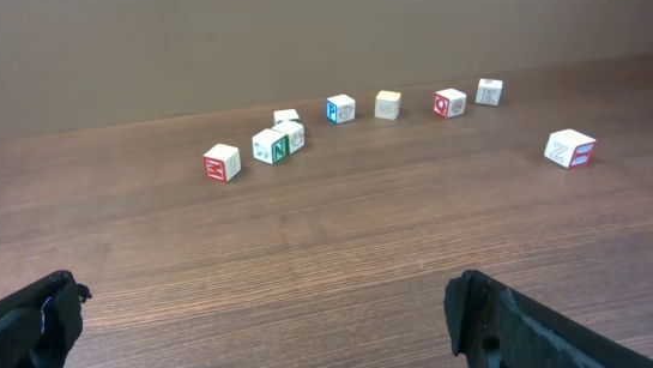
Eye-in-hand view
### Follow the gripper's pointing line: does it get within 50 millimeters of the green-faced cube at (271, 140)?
No.

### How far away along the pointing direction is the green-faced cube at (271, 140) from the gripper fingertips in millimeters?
351

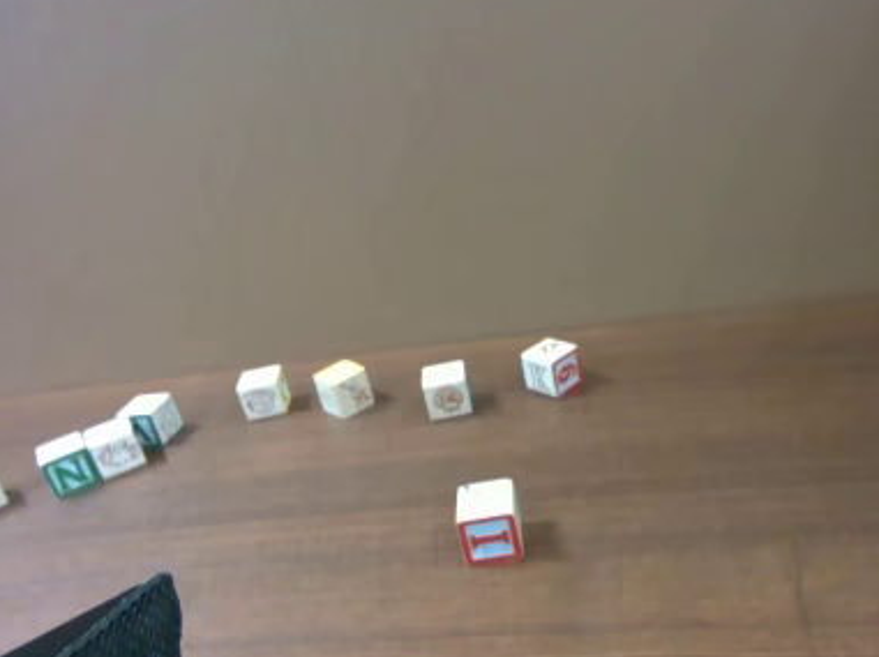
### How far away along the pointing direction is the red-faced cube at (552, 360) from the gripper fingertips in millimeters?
396

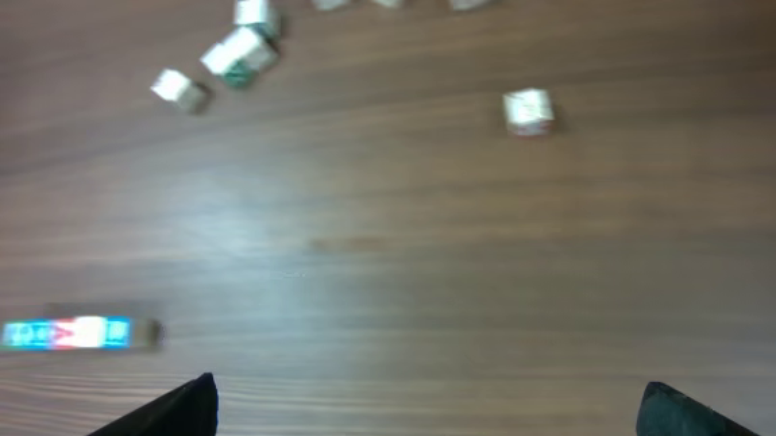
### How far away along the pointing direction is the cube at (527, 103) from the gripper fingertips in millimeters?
343

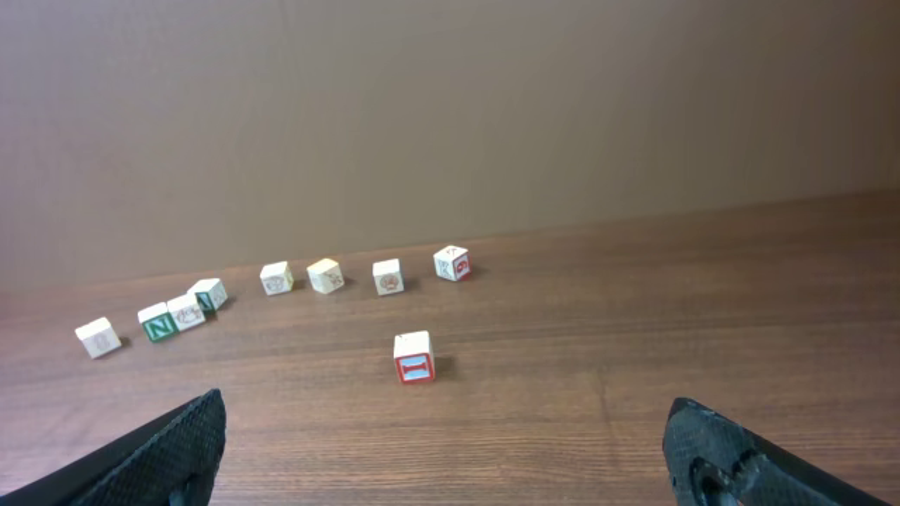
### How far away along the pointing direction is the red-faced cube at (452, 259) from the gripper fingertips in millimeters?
396

